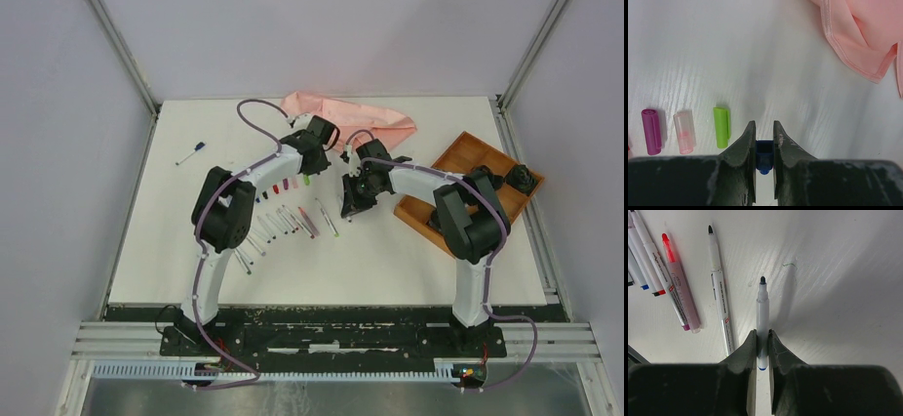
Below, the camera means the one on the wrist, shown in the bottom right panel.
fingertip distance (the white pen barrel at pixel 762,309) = 3.5 cm
